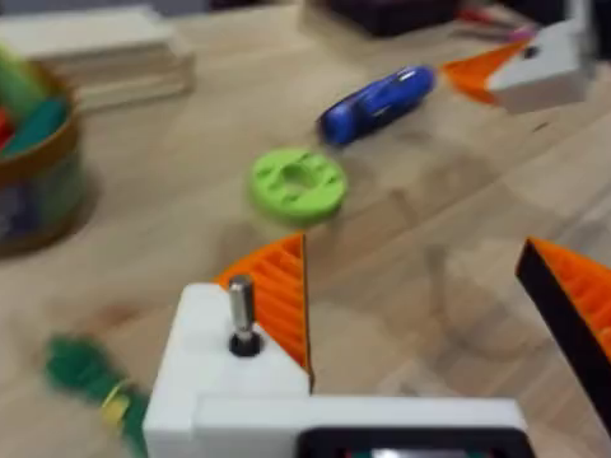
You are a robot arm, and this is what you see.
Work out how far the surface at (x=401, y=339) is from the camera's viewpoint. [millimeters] Approximately 358 millimeters.
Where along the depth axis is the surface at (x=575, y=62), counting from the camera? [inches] Its depth is about 10.8 inches.
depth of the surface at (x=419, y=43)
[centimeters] That's 73.9 centimeters.
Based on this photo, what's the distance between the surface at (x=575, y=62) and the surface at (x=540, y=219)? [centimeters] Roughly 24.9 centimeters.
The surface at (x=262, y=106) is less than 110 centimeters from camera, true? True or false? True
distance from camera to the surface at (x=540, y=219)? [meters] About 0.489 meters from the camera.
